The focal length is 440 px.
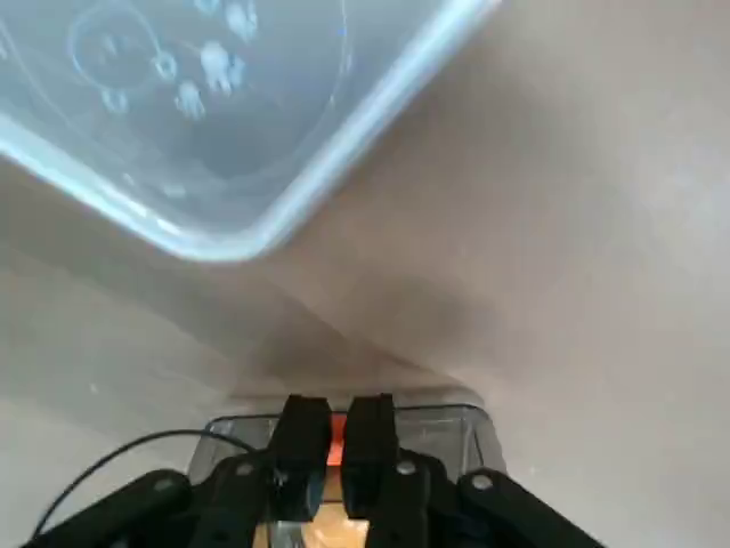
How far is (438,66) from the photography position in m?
0.120

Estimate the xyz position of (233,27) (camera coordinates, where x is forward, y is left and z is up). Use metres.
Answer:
(0.114, 0.035, 0.066)

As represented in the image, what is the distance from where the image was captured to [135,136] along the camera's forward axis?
0.130 metres

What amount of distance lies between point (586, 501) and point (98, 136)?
0.967ft

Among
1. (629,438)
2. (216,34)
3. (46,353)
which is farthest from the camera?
(629,438)

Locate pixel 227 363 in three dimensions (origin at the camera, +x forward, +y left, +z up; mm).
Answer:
(187, 60, -36)

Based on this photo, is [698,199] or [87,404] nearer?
[698,199]

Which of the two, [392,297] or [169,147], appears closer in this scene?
[169,147]

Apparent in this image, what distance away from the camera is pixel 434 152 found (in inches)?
5.28

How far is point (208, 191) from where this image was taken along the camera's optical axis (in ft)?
0.460

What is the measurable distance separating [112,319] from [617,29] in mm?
194

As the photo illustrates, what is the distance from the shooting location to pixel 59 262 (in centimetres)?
15.7

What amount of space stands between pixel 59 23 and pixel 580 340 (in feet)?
0.659

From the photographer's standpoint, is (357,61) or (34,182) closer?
(357,61)

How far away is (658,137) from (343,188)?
0.317 feet

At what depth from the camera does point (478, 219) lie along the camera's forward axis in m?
0.147

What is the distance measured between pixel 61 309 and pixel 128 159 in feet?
0.247

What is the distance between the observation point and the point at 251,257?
0.154 m

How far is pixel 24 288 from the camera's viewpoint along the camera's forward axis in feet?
0.536

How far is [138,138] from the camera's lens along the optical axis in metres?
0.131

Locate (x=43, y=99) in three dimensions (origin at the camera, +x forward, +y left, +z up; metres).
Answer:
(0.124, 0.092, 0.051)

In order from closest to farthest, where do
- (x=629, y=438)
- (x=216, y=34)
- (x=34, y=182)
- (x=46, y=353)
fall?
(x=216, y=34)
(x=34, y=182)
(x=46, y=353)
(x=629, y=438)
